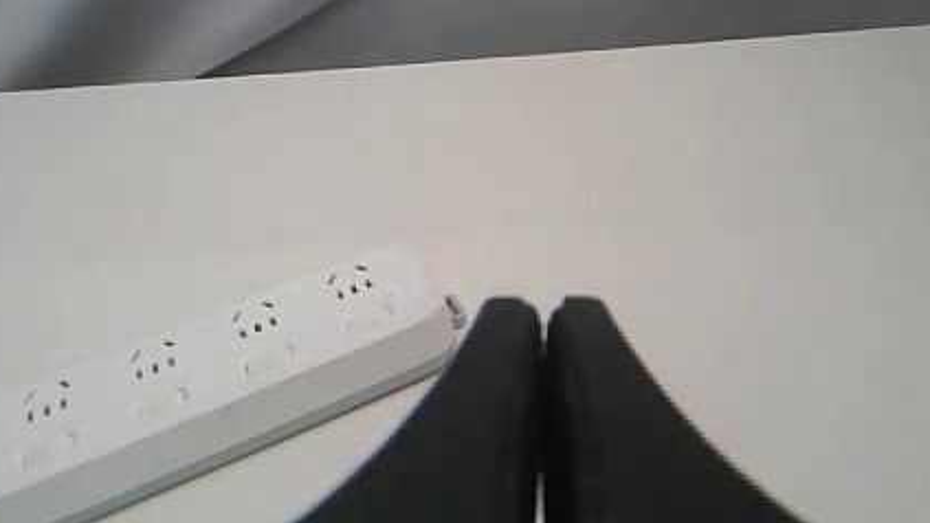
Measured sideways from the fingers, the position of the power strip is 151 millimeters to the left.
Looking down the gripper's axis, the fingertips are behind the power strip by 257 millimeters.
